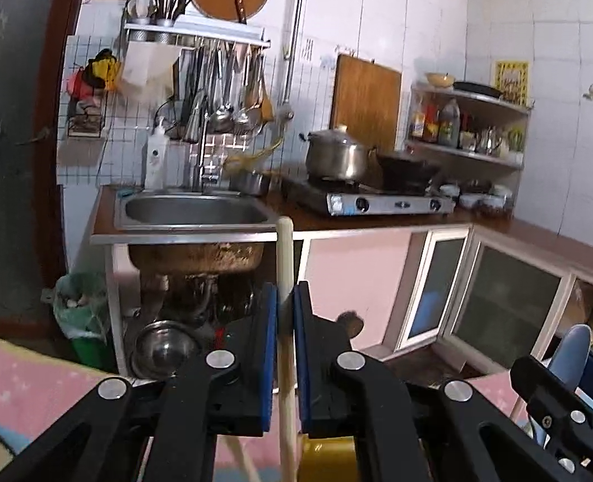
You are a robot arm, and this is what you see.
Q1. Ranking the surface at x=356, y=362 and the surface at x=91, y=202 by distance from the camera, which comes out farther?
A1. the surface at x=91, y=202

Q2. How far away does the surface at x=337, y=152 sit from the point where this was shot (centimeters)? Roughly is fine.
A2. 123 cm

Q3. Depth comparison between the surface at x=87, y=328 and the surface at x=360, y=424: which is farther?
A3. the surface at x=87, y=328

